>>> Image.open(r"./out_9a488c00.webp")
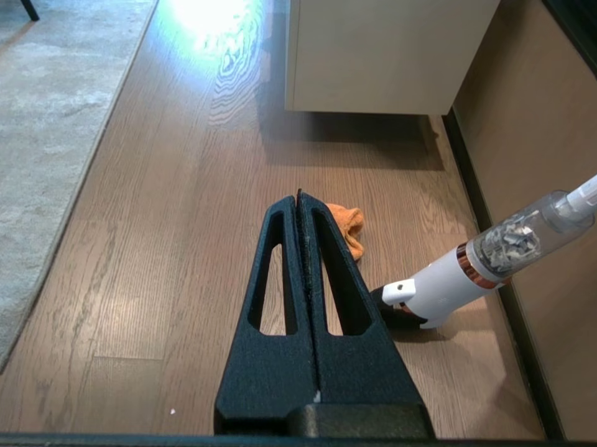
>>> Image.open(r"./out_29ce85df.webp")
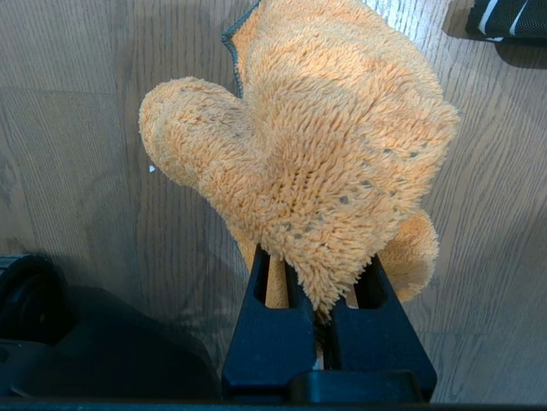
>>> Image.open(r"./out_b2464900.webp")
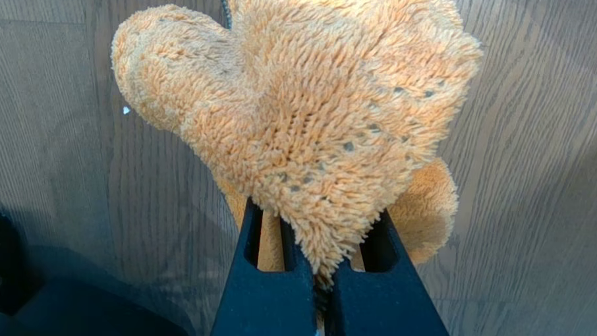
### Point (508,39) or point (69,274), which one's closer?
point (508,39)

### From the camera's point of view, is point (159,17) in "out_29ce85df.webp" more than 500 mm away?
No

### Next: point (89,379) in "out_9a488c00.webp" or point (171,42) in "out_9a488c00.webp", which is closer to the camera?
point (89,379) in "out_9a488c00.webp"

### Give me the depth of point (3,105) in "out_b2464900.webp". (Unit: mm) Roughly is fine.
410

